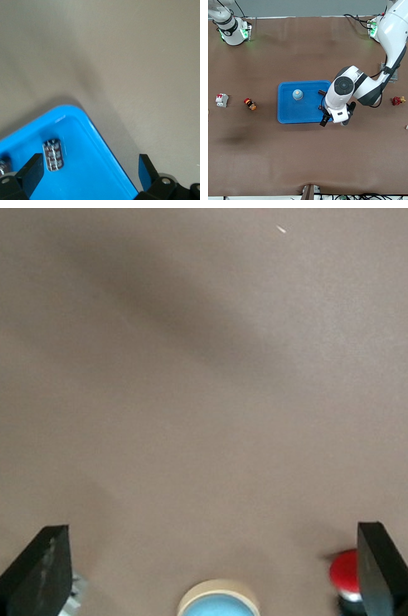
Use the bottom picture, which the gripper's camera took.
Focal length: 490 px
Question: How far does the hand have to reach forward to get level with the red push button at 343,568? A rough figure will do. Reply in plain English.
Answer: Along where the gripper points, the separation between its tips and the red push button at 343,568 is 177 mm.

Question: What lateral correction lines the TCP up with the red push button at 343,568? A rough figure will do. Reply in plain English.
Answer: Measured left/right from the fingertips, the red push button at 343,568 sits 84 mm right.

